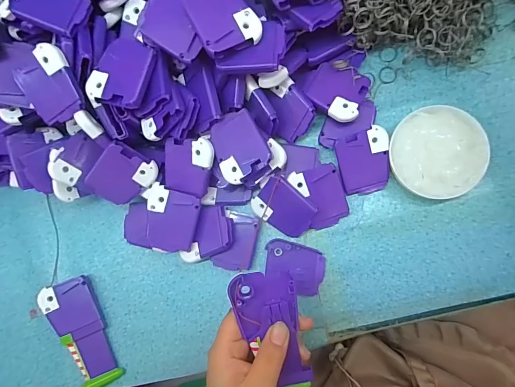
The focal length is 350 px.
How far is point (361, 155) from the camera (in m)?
0.348
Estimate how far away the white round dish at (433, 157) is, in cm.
34.7
